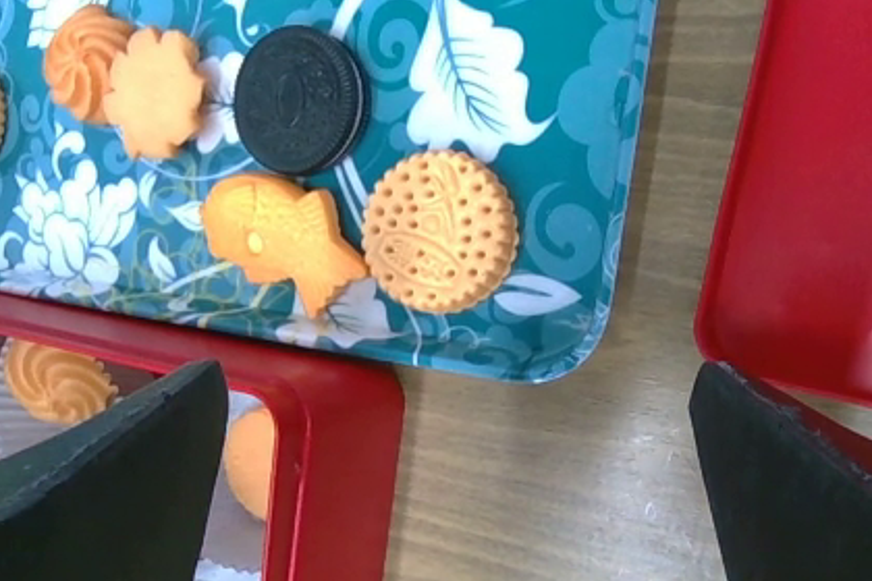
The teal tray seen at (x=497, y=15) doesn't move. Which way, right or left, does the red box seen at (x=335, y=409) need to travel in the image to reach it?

Right

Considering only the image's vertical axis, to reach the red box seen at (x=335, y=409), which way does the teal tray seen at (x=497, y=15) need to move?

Down

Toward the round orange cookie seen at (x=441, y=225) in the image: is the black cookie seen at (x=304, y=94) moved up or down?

Down

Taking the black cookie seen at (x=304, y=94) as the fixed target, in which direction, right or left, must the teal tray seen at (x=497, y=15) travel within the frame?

Left

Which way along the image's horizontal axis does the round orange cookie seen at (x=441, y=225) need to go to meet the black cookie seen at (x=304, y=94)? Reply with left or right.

Left

